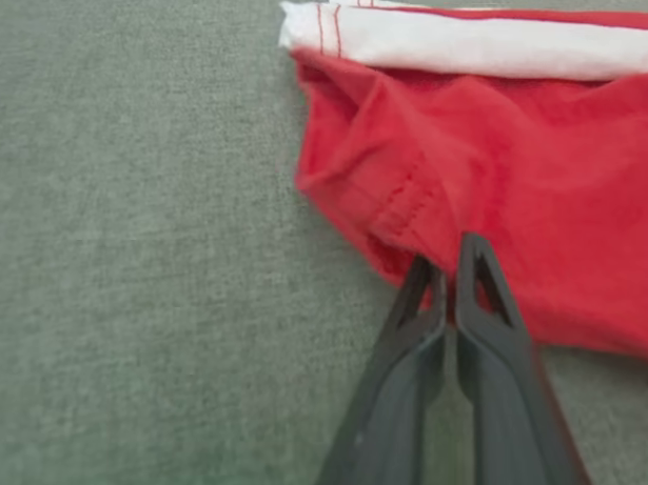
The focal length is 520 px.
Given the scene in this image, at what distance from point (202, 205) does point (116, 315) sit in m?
0.032

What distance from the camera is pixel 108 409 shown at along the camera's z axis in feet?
0.335

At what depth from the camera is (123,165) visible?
0.142 metres

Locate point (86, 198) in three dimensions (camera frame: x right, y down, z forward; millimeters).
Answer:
(-55, -11, 135)

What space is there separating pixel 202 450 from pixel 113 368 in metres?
0.025

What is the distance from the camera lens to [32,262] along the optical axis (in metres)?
0.123

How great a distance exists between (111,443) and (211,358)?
0.070 ft

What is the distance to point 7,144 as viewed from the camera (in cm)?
14.9

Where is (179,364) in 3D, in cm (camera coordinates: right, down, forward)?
(-2.7, 2.3, 10.7)

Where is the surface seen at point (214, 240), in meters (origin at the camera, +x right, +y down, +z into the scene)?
(-0.024, 0.000, 0.125)

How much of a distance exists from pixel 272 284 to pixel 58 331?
0.134ft

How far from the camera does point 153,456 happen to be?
9.7 centimetres

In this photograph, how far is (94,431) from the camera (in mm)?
100

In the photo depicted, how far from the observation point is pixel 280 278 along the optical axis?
0.119 m

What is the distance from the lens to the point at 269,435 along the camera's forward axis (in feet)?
0.317

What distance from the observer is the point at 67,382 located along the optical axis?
0.106m
